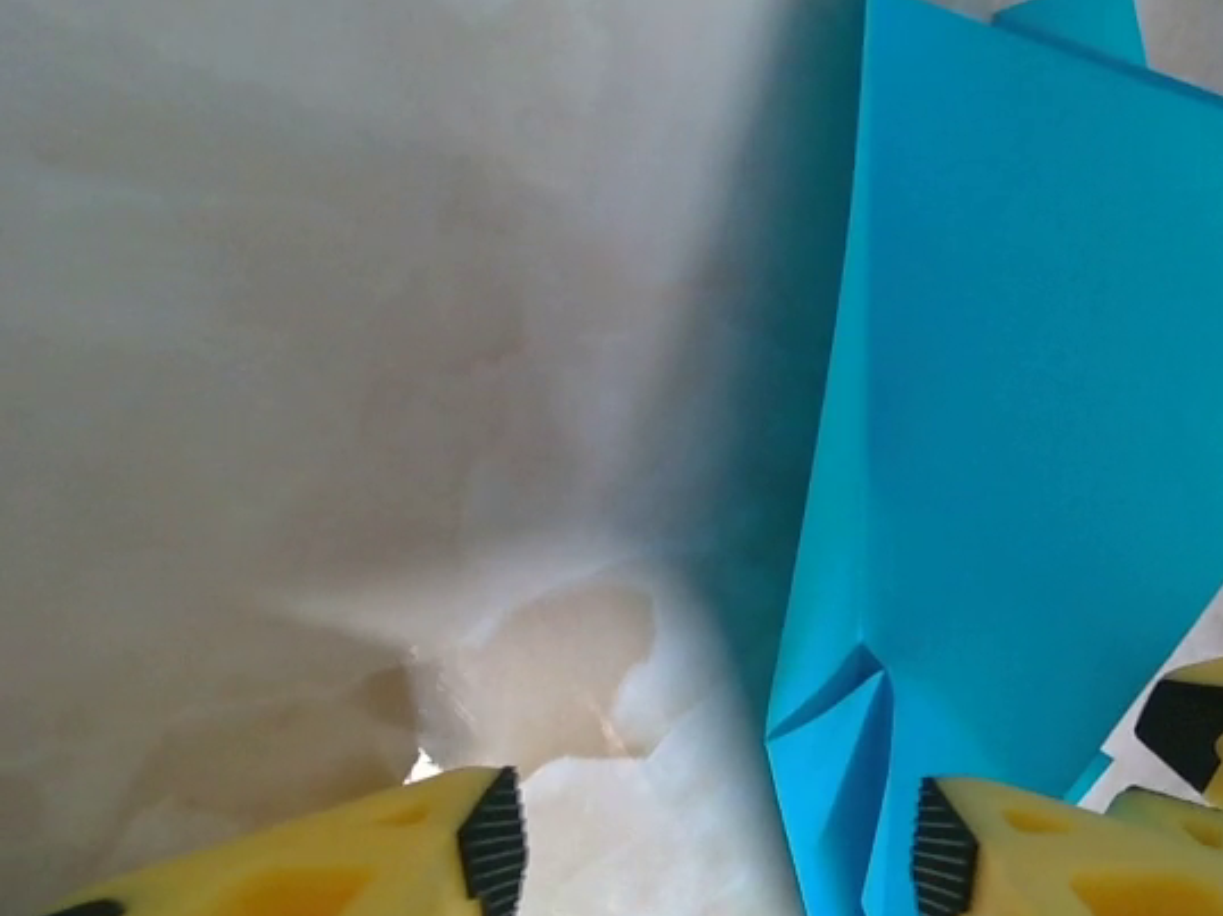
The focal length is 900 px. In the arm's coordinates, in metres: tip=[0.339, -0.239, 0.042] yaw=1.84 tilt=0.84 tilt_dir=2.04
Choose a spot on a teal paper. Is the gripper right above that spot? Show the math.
Teal paper: pixel (1128, 289)
Going straight down, the gripper lands at: (562, 720)
Error right in the picture ≈ 0.058 m
Error up in the picture ≈ 0.051 m
Picture right, in the arm's axes = (cos(yaw), sin(yaw)) = (cos(1.84), sin(1.84)) = (-0.266, 0.964)
Picture up, in the arm's axes = (-sin(yaw), cos(yaw)) = (-0.964, -0.266)
Move = error right × picture right + error up × picture up = 0.058 × (-0.266, 0.964) + 0.051 × (-0.964, -0.266) = (-0.065, 0.042) m
New position = tip + move = (0.339, -0.239) + (-0.065, 0.042) = (0.274, -0.197) m
Length of the move = √((-0.065)² + 0.042²) = 0.077 m
Lined up (within 0.02 m)? 0.077 ≥ 0.02, so no
